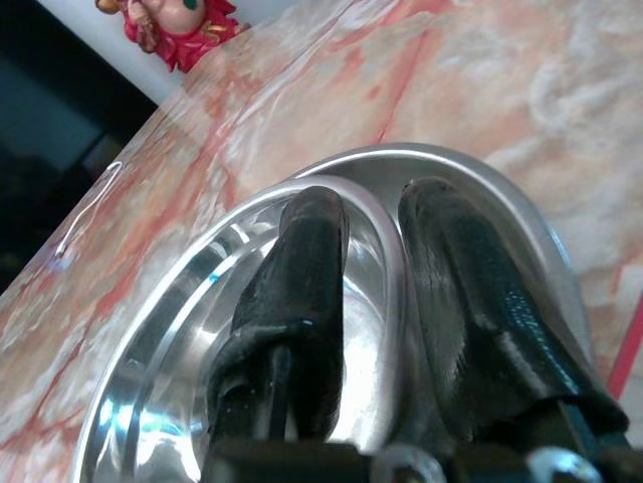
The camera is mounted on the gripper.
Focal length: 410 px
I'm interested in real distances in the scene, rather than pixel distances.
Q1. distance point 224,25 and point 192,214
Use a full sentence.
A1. The 3D distance between point 224,25 and point 192,214 comes to 110.8 cm.

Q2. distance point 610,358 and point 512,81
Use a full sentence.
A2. Taking depth into account, point 610,358 and point 512,81 are 14.7 cm apart.

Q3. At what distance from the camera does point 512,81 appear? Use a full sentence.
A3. Point 512,81 sits 20.2 cm from the camera.

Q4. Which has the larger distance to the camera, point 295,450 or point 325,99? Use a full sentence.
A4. Comparing point 295,450 with point 325,99, the object at greater depth is point 325,99.

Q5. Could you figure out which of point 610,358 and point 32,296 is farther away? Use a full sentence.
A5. Measured from the camera, the farther of point 610,358 and point 32,296 is point 32,296.

